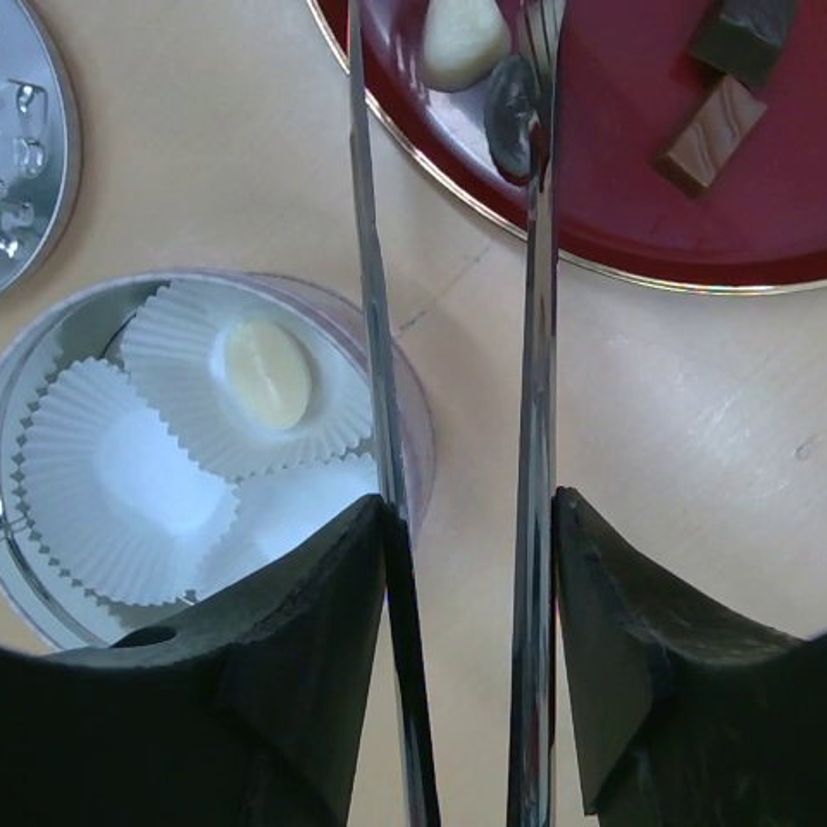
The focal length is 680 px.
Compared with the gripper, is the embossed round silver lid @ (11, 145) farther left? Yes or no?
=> yes
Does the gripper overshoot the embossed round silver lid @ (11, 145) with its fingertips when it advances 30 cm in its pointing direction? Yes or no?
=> yes
